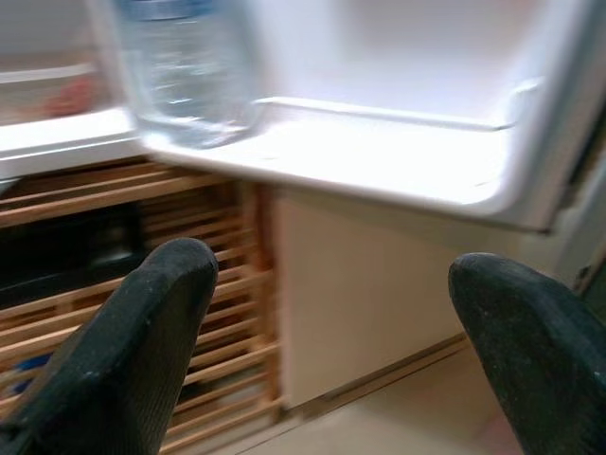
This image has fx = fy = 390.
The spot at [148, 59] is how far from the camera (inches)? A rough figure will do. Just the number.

12

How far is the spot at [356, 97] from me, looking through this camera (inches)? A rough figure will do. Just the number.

13

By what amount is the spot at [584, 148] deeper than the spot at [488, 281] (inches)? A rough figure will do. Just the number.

8

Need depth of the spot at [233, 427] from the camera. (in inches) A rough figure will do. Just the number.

34

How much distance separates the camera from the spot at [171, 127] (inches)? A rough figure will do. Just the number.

14

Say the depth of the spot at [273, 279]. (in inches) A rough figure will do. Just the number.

26

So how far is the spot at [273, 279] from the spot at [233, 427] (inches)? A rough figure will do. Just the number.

17

